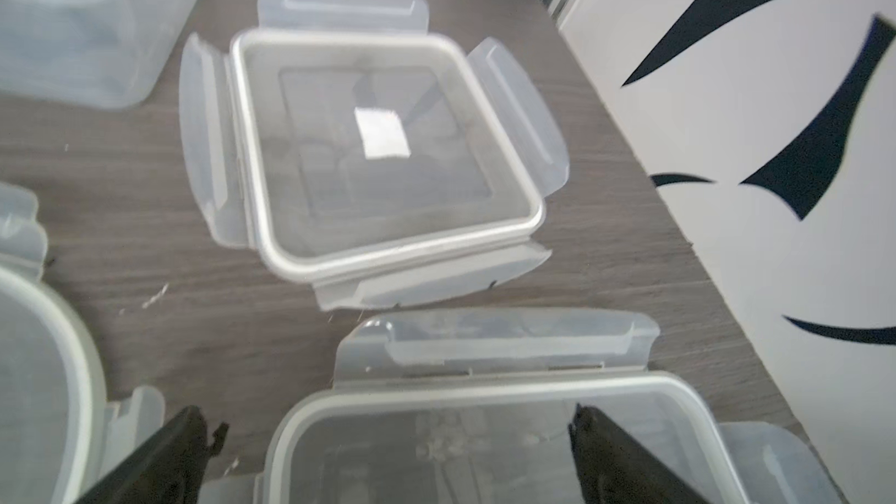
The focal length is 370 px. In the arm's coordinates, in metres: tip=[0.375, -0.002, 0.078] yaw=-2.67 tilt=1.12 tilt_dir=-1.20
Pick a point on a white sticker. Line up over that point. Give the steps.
White sticker: pixel (378, 122)
Spot straight below the gripper: (376, 452)
Error right in the image ≈ -0.009 m
Error up in the image ≈ 0.167 m
Image right, in the arm's axes = (cos(yaw), sin(yaw)) = (cos(-2.67), sin(-2.67)) = (-0.891, -0.454)
Image up, in the arm's axes = (-sin(yaw), cos(yaw)) = (0.454, -0.891)
Move = error right * image right + error up * image up = -0.009 * (-0.891, -0.454) + 0.167 * (0.454, -0.891) = (0.084, -0.145) m
Target = tip + move = (0.375, -0.002) + (0.084, -0.145) = (0.459, -0.147) m
Distance to move = sqrt(0.084^2 + (-0.145)^2) = 0.168 m
Lined up before the move (within 0.02 m)? 0.168 >= 0.02, so no
